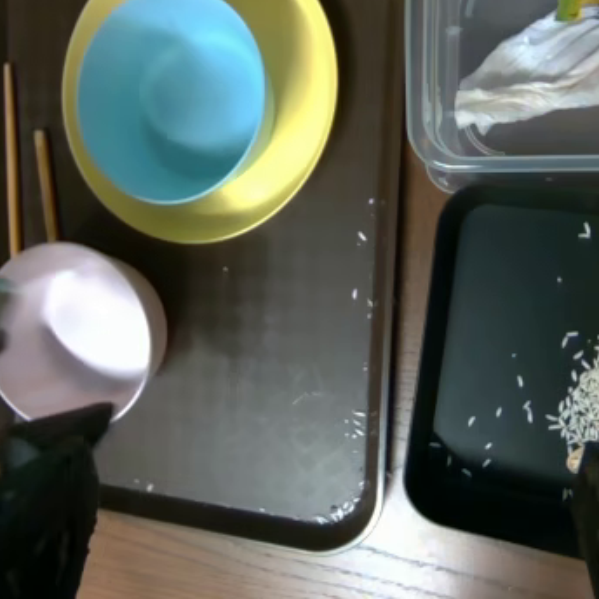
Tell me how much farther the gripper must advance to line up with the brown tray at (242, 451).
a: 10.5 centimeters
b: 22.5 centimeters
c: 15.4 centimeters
b
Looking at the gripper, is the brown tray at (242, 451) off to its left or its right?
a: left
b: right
a
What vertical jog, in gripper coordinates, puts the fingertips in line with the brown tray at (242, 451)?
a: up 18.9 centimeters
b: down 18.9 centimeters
b
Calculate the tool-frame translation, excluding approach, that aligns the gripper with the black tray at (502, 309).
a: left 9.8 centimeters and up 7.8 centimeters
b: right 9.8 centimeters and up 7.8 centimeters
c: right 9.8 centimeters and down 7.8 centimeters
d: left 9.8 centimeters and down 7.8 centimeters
c
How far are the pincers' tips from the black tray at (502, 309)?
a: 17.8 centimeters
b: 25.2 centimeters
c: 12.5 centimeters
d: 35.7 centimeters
b
